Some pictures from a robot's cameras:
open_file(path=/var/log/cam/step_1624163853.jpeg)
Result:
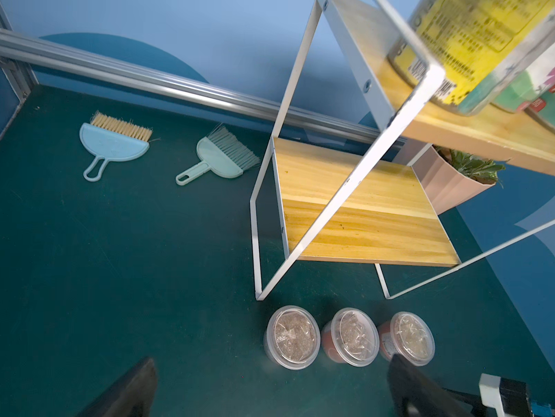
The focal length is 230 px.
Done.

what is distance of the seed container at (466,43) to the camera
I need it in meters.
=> 0.142 m
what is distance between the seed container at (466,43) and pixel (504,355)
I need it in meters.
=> 0.644 m
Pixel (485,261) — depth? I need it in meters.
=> 0.641 m
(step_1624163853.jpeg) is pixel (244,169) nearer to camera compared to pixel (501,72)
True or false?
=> false
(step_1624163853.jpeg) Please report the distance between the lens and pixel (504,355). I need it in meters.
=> 0.492 m
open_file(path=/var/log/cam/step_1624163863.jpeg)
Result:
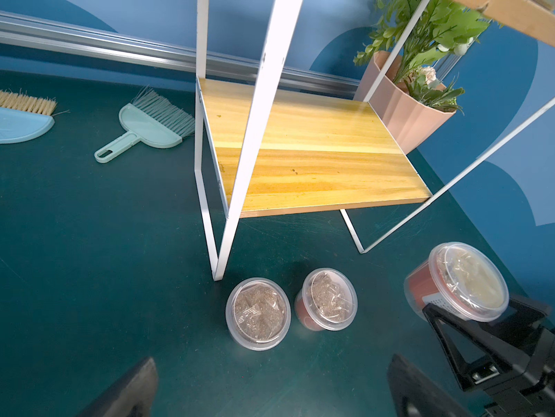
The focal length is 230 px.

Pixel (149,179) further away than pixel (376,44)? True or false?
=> false
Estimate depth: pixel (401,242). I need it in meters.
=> 0.486 m
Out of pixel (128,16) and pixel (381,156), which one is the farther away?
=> pixel (128,16)
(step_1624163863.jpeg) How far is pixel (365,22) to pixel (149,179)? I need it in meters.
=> 0.573 m
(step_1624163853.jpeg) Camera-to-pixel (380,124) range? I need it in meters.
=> 0.147 m
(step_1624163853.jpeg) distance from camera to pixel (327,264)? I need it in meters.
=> 0.467 m
